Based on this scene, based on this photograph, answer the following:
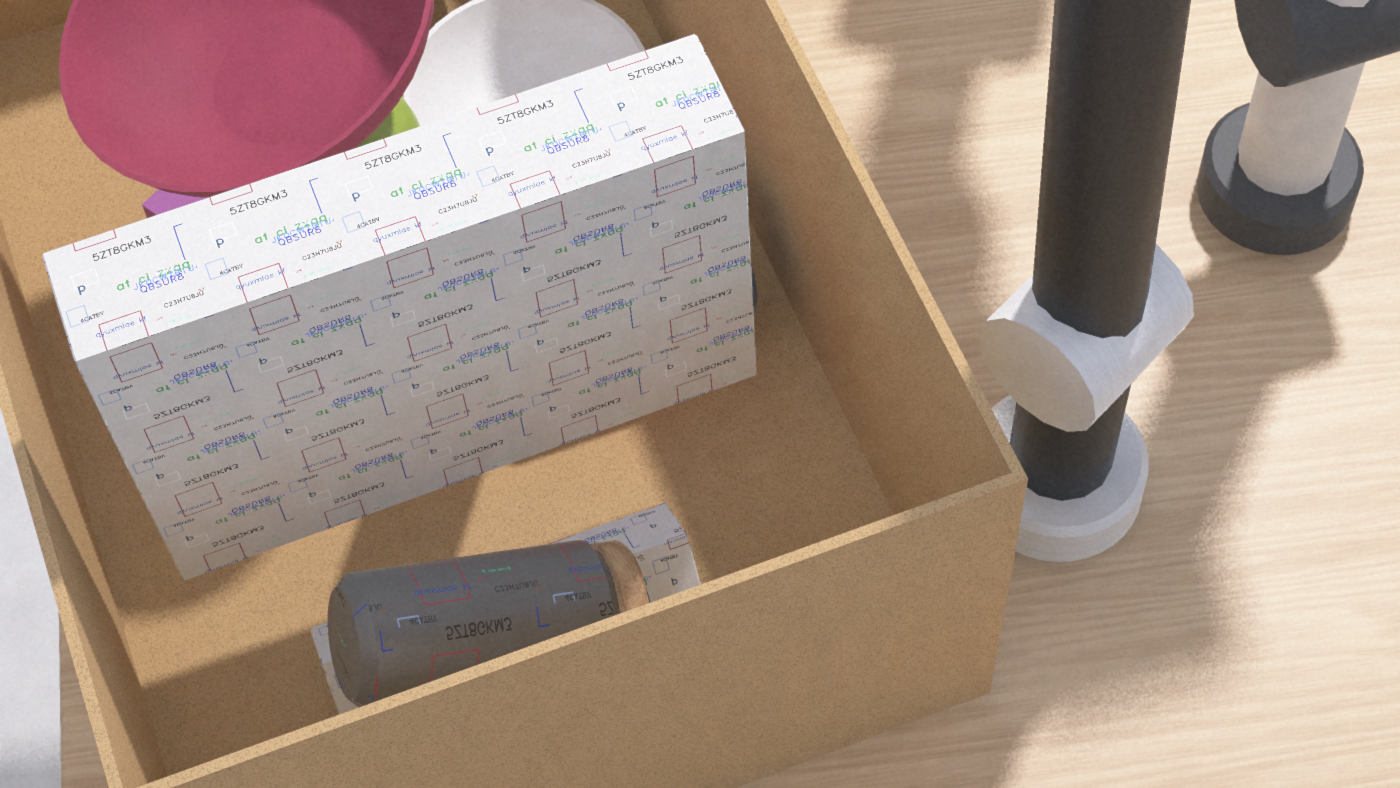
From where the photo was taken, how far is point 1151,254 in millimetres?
1119

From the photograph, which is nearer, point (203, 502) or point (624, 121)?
point (624, 121)

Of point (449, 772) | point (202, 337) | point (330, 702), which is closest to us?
point (202, 337)

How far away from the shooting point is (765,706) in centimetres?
117.3

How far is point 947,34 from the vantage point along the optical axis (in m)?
1.481

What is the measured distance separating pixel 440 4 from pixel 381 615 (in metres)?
0.490

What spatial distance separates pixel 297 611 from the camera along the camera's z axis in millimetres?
1294

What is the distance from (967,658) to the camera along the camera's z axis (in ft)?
3.992

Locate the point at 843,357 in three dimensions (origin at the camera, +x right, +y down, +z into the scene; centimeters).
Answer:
(7.4, -1.9, 130.5)

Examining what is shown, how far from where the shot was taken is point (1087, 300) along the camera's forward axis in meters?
1.127

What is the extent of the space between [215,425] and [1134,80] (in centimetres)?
41.4

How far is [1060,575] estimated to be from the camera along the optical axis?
1298 millimetres

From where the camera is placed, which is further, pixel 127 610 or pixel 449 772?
pixel 127 610

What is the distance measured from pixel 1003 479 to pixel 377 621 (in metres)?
0.287

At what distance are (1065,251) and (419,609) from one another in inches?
12.97

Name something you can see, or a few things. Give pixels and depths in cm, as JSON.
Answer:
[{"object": "box", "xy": [420, 306], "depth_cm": 107.5}]

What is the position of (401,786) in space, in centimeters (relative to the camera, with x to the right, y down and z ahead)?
(-12.9, 17.0, 109.5)

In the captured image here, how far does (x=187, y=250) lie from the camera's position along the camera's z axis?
3.415 feet
